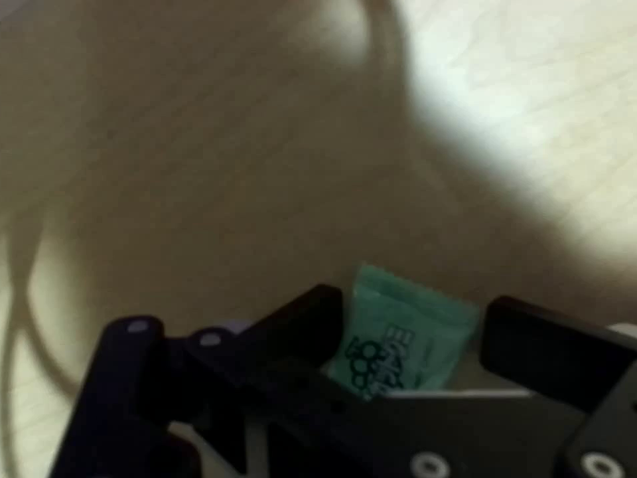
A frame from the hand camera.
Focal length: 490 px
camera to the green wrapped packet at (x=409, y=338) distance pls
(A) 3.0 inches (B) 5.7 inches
(B) 5.7 inches
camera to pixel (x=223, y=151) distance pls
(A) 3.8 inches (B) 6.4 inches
(B) 6.4 inches
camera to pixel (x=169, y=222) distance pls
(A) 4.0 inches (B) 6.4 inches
(B) 6.4 inches
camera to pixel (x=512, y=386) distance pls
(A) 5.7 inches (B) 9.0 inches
(A) 5.7 inches
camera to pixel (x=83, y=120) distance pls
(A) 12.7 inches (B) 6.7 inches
(B) 6.7 inches
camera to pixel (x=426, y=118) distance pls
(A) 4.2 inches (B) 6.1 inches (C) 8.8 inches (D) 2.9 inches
(B) 6.1 inches
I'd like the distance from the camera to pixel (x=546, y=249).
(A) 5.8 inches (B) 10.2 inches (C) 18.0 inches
(A) 5.8 inches
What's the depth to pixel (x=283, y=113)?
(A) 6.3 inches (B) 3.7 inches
(A) 6.3 inches
